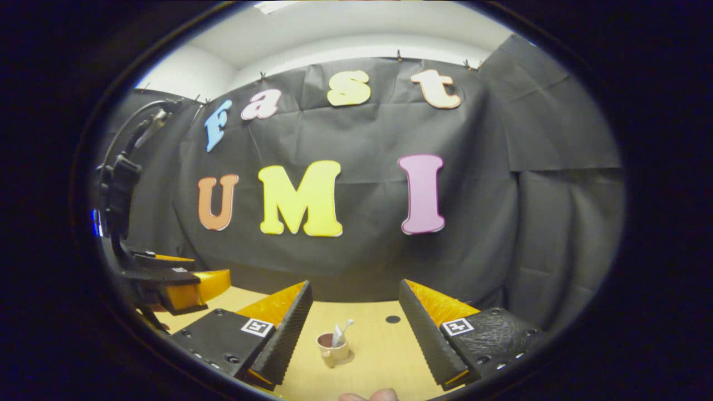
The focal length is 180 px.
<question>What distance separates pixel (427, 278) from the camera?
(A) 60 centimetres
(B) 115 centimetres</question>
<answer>A</answer>
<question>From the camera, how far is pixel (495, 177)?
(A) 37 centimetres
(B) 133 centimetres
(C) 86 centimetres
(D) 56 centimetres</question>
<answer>D</answer>
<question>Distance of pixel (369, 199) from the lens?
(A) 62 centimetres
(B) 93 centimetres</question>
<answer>A</answer>
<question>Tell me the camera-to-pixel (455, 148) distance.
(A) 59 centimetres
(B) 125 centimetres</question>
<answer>A</answer>
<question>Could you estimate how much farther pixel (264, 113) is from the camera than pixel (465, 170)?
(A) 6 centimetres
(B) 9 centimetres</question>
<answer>B</answer>
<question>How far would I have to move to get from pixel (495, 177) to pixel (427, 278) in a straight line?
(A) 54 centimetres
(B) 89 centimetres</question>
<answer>A</answer>
